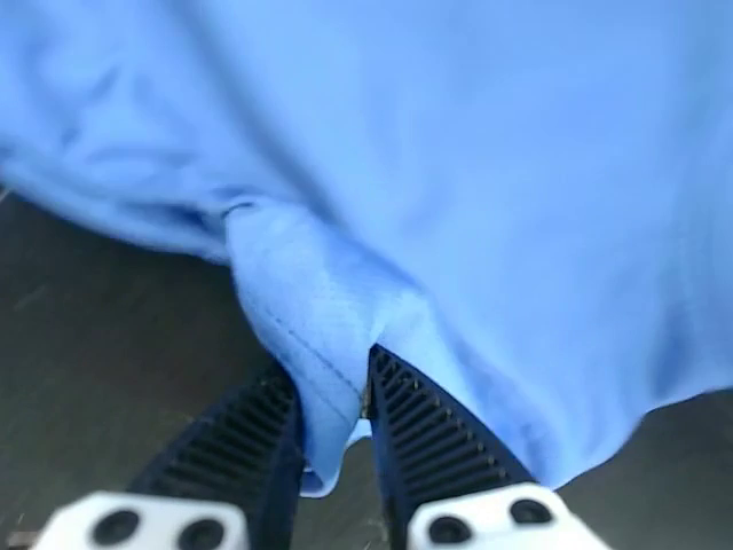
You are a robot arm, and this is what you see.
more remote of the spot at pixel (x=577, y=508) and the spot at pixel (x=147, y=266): The spot at pixel (x=577, y=508).
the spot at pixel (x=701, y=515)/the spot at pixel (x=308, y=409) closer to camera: The spot at pixel (x=308, y=409).
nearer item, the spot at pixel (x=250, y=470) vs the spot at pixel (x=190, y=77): The spot at pixel (x=250, y=470).
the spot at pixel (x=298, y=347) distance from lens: 12 cm.
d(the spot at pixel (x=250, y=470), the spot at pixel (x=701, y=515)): 21 cm.
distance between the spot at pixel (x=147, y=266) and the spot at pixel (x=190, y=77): 7 cm.
